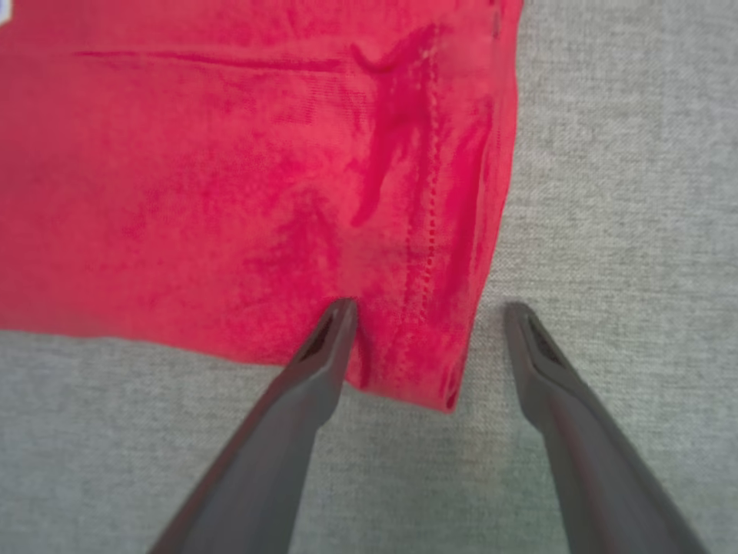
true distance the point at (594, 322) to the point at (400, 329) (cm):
5.1
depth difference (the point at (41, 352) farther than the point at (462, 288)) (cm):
2.1
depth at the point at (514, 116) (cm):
9.1
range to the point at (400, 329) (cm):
9.9
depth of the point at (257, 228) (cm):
10.3
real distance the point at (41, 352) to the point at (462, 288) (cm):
11.9
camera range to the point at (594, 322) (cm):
9.2
